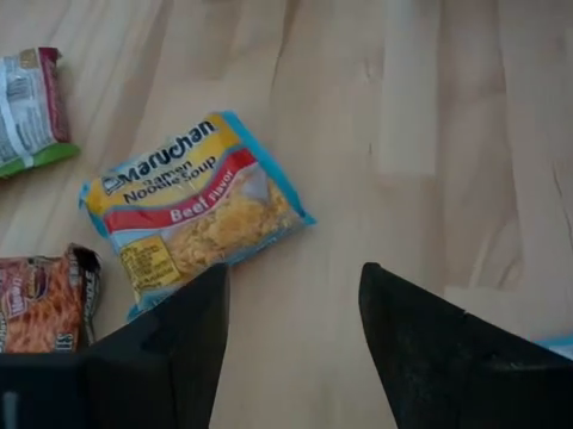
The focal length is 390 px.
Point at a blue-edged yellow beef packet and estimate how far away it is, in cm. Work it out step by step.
Pixel: (190, 203)
Edge pixels: (113, 247), (276, 161)
Size in the image = sqrt((276 - 113)**2 + (247 - 161)**2) = 184 px
Actual size ~ 12.4 cm
Depth = focal length * actual size / size in the image = 390 * 12.4 / 184 = 26.3 cm
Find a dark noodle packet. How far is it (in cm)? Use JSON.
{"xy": [12, 305], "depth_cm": 24.2}
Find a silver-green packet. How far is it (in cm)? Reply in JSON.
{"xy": [0, 113], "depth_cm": 31.9}
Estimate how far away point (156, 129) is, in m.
0.334
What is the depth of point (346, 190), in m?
0.282
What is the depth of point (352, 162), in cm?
29.0
